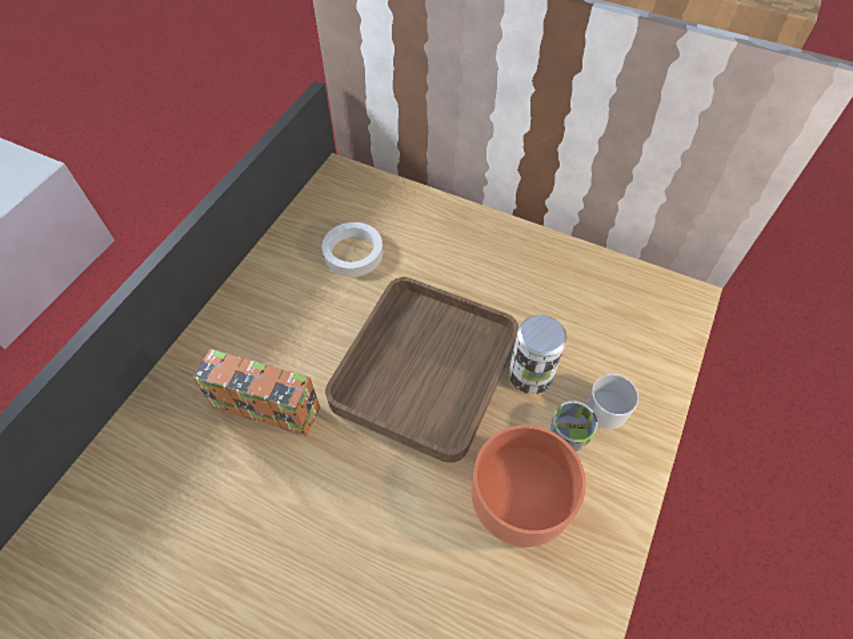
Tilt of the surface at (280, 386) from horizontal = 0 deg
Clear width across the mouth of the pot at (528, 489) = 132 mm
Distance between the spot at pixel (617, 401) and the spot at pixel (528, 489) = 194 mm
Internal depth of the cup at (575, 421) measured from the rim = 40 mm
